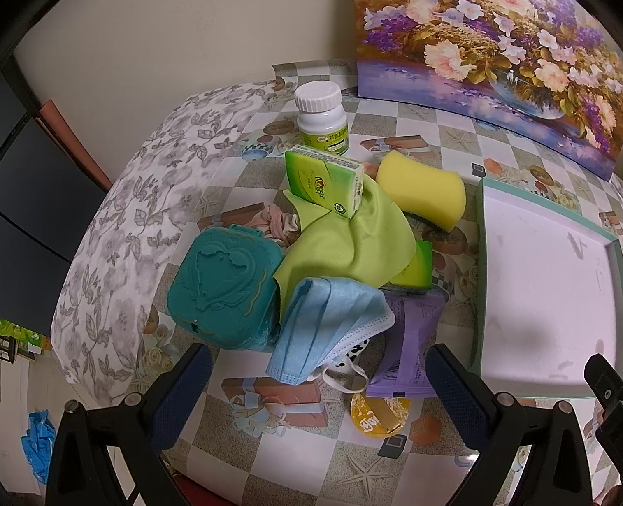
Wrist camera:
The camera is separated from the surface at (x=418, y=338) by 16.9 cm.
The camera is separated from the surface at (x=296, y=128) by 36.7 cm.
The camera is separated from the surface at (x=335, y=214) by 21.1 cm.
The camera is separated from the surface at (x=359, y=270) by 18.6 cm.
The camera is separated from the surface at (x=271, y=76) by 48.3 cm.
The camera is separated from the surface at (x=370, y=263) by 19.2 cm.
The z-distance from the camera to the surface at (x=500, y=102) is 28.4 cm.
